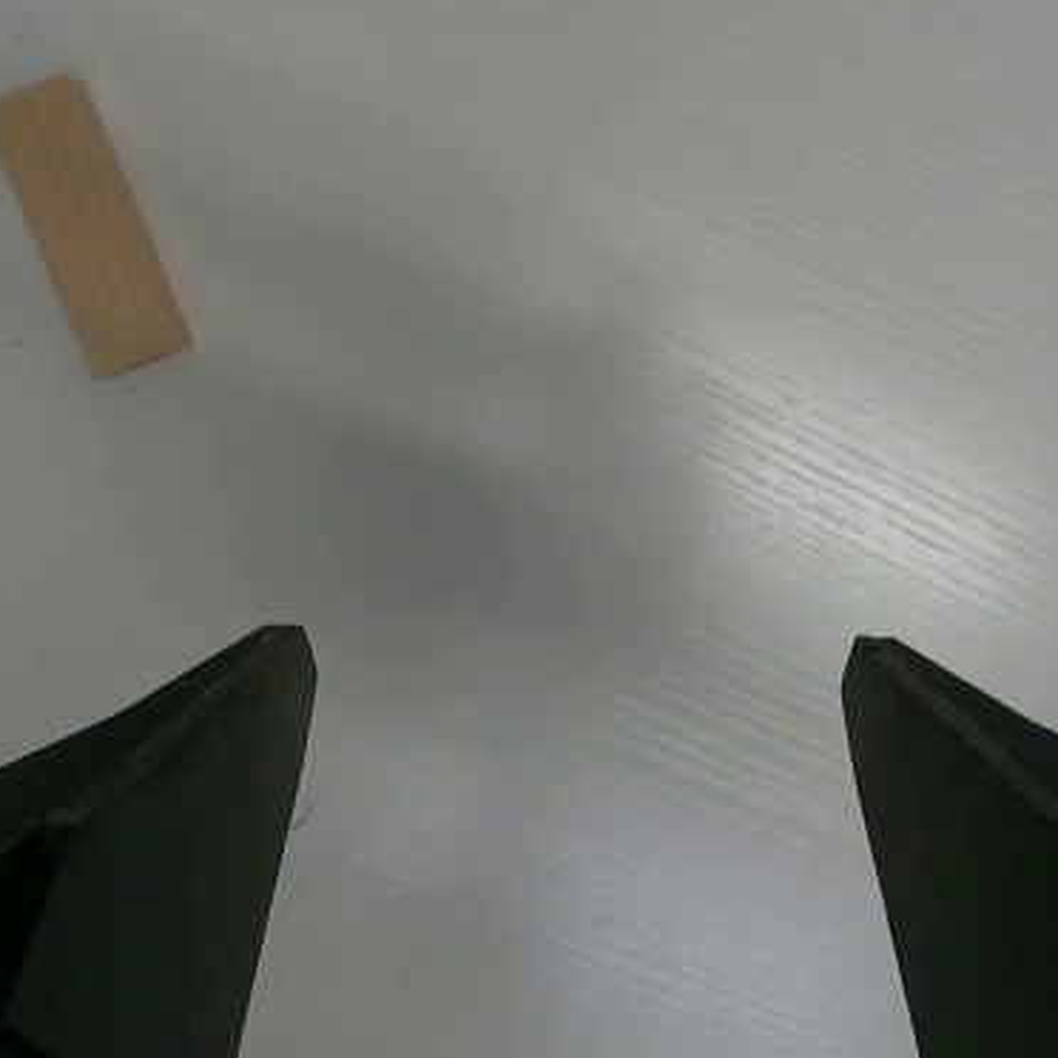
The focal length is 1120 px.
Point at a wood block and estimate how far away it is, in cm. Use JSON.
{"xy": [46, 132], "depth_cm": 28.8}
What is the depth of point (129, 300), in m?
0.293
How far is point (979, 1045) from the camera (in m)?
0.099
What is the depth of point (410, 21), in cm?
29.4
